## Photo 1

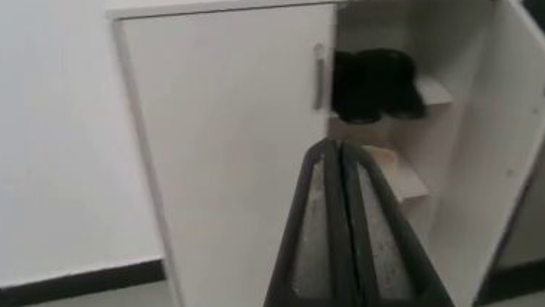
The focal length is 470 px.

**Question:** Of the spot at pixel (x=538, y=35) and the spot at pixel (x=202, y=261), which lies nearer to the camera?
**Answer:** spot at pixel (x=538, y=35)

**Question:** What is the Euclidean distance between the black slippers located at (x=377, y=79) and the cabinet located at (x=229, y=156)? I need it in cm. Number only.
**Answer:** 27.7

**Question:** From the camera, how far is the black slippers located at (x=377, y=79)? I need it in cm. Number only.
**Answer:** 72.3

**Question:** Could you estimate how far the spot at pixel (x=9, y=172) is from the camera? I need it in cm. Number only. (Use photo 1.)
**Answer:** 83.8

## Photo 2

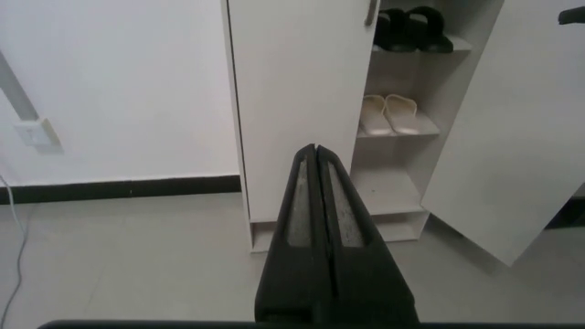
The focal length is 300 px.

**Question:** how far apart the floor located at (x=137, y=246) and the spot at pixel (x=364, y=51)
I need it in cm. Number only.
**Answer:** 75.5

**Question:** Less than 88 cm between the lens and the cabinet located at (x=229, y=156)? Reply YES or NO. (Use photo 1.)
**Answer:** YES

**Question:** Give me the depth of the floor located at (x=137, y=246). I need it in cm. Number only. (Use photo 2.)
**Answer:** 81.9

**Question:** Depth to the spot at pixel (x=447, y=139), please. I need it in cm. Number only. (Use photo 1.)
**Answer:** 74.8

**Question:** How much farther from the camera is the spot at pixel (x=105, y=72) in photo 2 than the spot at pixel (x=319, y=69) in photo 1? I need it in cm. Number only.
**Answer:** 16.7

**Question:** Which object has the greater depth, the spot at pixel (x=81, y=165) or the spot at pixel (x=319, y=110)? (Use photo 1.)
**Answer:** spot at pixel (x=81, y=165)

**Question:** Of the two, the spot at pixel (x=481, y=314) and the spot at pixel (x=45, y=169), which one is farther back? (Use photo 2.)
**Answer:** spot at pixel (x=45, y=169)

